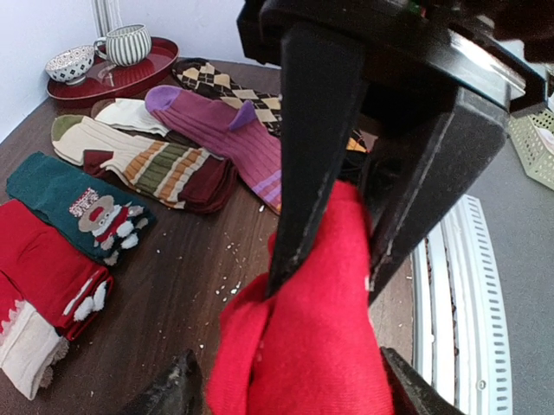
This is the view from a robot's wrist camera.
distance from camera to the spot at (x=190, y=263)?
About 281 mm

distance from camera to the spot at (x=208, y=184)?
About 328 mm

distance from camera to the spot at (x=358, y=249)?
About 75 mm

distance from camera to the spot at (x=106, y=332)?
About 224 mm

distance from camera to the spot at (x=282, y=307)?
About 72 mm

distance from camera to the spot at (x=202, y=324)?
About 246 mm

